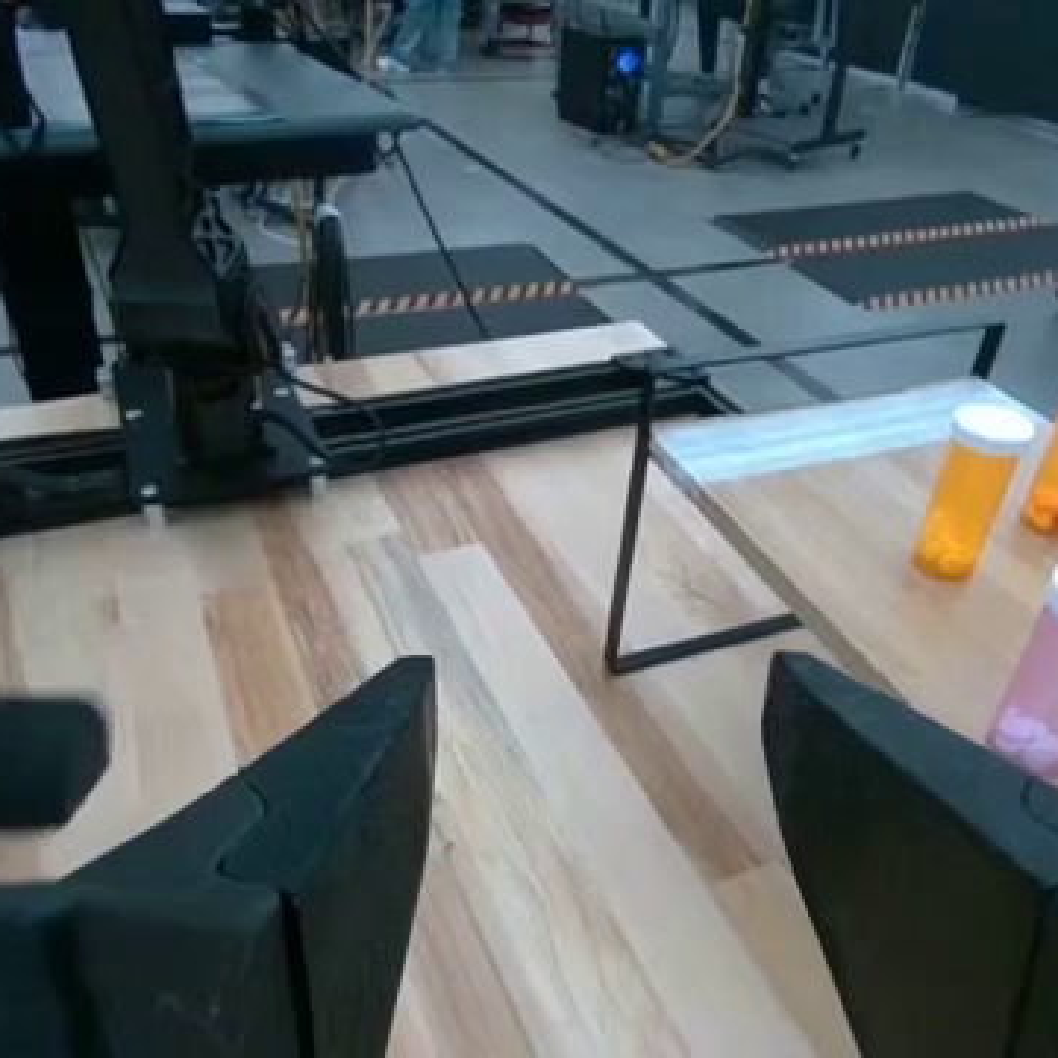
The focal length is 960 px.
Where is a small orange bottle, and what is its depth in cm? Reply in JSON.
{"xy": [994, 430], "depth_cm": 32.4}
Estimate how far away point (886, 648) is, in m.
0.323
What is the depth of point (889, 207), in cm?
397.2
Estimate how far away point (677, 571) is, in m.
0.596
